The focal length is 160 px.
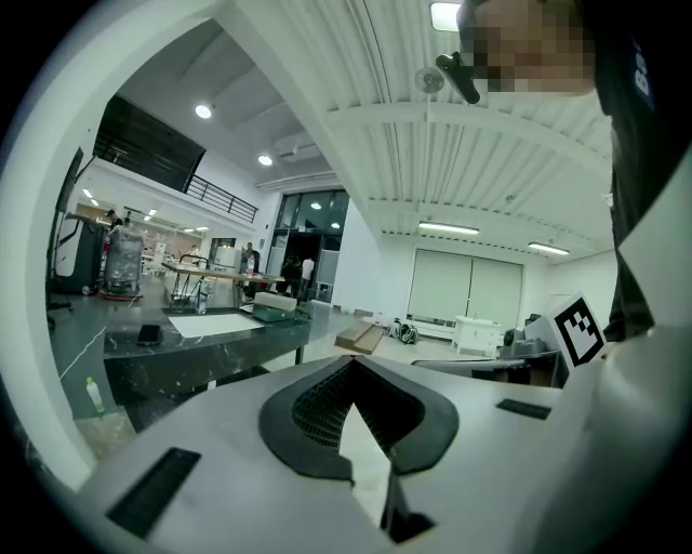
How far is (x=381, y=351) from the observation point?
9.657ft

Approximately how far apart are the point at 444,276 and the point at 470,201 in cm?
255.7

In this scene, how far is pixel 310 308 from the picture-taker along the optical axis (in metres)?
4.570

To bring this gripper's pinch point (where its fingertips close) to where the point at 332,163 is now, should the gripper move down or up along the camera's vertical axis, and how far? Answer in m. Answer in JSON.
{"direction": "up", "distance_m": 1.515}

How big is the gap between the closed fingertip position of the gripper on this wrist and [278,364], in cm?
178.9

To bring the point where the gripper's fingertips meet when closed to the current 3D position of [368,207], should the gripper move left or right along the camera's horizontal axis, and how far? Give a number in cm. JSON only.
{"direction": "right", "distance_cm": 38.3}

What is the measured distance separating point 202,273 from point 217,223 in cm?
580.7

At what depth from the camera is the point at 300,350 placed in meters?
1.000

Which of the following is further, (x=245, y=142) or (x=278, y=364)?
(x=245, y=142)

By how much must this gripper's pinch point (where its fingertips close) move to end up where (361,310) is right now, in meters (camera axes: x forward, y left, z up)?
(4.829, -0.384, -0.993)

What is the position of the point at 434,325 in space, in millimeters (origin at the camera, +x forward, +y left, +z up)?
(4355, -2498, -1441)

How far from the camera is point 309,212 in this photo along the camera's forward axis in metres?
6.311

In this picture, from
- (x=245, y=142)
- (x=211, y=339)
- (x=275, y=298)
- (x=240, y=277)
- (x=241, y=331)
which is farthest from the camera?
(x=245, y=142)

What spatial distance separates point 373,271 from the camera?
4.957 m

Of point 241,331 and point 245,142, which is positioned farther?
point 245,142

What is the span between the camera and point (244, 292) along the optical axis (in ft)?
9.080

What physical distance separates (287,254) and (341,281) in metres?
2.795

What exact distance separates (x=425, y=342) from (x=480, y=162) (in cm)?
397.7

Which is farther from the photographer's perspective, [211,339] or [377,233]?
[377,233]

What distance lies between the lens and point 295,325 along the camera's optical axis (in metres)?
0.939

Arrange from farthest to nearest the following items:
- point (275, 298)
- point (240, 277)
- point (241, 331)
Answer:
point (240, 277)
point (275, 298)
point (241, 331)

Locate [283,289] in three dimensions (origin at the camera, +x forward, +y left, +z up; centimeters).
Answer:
(318.5, 133.2, -27.2)

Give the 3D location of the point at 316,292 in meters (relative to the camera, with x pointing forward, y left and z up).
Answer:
(5.704, 1.165, -0.590)

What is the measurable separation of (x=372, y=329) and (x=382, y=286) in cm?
136.6

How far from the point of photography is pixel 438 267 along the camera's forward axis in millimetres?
4482

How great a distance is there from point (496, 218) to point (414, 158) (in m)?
2.079

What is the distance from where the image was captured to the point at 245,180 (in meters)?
5.499
